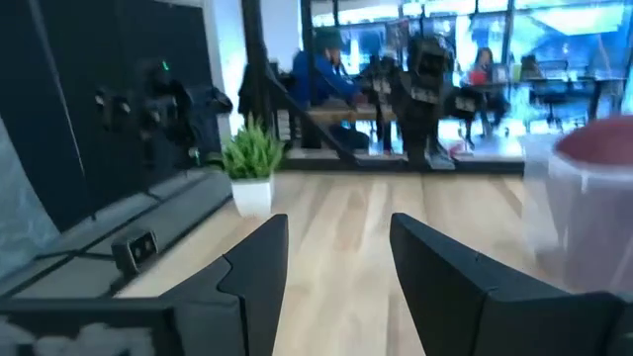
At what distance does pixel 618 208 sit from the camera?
279mm

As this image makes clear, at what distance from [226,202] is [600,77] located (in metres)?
4.133

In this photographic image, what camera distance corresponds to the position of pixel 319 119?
71.98 inches

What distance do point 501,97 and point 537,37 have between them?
0.665m

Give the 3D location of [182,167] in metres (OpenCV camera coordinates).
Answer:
(-0.356, -0.030, 0.861)

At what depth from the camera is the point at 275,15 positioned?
2950 millimetres

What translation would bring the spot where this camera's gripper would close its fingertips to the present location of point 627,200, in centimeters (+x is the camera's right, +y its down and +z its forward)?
(25.7, 0.0, 16.3)

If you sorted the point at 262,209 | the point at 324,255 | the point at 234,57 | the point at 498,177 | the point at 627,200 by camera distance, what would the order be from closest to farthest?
the point at 627,200 → the point at 324,255 → the point at 262,209 → the point at 498,177 → the point at 234,57

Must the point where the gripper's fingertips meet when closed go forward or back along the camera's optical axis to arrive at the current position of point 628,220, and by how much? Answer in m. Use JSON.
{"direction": "forward", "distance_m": 0.173}

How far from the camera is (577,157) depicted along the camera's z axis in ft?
1.256

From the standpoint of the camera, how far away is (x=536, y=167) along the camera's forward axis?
1.261 feet

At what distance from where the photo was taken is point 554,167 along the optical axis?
322mm

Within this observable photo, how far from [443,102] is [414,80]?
0.062m

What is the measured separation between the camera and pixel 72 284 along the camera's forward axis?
0.416 m

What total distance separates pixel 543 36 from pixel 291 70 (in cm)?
291.4

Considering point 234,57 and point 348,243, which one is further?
point 234,57

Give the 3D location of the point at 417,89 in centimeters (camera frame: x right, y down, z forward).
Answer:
(17.8, -15.5, 55.6)

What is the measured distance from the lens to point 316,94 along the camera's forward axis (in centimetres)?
208.0

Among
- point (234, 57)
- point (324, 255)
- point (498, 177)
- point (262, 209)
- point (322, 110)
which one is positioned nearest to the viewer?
point (324, 255)

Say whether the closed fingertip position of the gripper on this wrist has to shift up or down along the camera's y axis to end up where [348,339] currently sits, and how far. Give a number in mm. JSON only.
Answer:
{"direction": "down", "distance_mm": 135}

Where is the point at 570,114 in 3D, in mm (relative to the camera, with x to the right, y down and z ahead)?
(2742, -695, 3423)

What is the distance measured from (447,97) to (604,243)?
1.037 feet

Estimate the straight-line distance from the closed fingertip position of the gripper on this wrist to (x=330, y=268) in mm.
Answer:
322

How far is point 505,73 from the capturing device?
138.86 inches

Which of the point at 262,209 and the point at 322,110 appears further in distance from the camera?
the point at 322,110

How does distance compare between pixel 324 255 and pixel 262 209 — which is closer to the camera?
pixel 324 255

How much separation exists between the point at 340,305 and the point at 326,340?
50 mm
